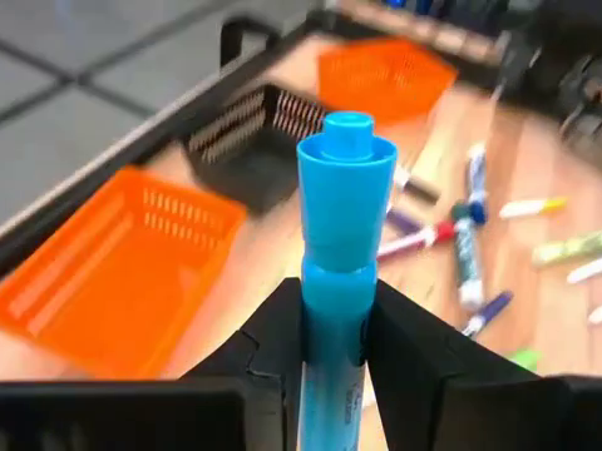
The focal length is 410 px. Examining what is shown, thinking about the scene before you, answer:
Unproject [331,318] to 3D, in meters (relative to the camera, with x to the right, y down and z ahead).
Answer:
(0.007, 0.020, 0.087)

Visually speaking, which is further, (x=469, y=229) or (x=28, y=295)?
(x=469, y=229)

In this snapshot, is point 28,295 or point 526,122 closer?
point 28,295

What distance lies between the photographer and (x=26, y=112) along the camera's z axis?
5.919ft

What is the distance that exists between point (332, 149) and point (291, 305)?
0.034m

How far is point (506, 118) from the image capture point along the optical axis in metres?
0.574

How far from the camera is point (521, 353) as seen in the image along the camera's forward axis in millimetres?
321

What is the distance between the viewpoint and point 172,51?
7.600 feet

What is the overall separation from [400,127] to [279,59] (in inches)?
8.38

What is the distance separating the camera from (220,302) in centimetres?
32.6

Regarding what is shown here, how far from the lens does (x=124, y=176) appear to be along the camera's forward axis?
32.7cm

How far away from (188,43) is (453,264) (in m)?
2.451

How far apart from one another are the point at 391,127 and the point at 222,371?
504 millimetres

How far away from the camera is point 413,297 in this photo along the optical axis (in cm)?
35.4

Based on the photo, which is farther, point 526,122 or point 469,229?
point 526,122

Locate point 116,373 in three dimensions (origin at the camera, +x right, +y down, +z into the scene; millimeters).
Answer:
(-124, 100, 269)

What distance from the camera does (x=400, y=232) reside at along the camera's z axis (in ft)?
1.322
